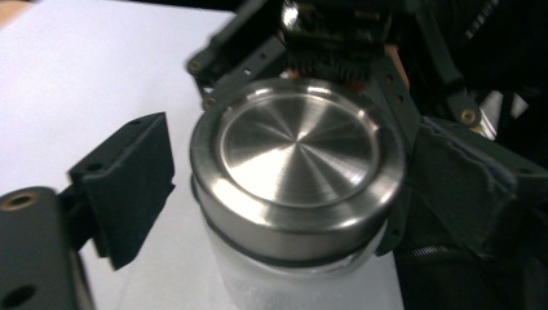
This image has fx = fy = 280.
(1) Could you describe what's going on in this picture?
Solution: A close-up view from a gripper looks down on a round container with a shiny metal top, sitting between dark fingers. A white surface fills the left side, and the right side is mostly dark, with black mechanical parts near the top.
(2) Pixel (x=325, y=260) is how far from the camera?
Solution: 85 mm
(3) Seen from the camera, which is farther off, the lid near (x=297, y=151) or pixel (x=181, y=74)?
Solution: Pixel (x=181, y=74)
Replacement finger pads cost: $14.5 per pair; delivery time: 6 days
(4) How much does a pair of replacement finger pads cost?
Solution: A pair of replacement finger pads costs $14.5.
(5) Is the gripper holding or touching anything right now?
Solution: Nothing clearly gripped; a container is between its fingers
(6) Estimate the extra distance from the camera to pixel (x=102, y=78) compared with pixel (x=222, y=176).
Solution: 254 mm
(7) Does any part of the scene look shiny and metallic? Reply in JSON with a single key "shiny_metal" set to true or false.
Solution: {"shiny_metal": true}
